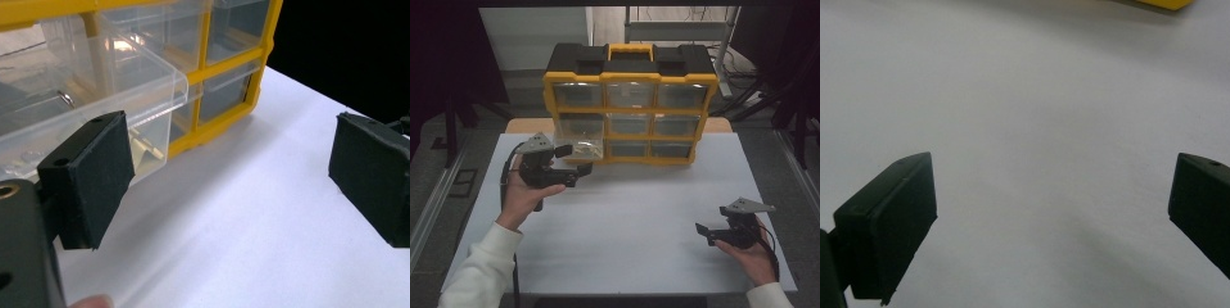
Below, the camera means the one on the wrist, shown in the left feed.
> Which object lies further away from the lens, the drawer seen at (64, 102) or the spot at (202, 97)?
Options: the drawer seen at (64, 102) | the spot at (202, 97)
the spot at (202, 97)
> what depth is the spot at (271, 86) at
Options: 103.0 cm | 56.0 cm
56.0 cm
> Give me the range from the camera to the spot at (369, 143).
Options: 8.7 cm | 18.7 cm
8.7 cm
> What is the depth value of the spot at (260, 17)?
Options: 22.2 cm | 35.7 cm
35.7 cm
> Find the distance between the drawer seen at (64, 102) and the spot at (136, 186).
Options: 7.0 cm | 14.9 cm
14.9 cm
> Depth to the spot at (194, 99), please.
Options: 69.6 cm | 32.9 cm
32.9 cm
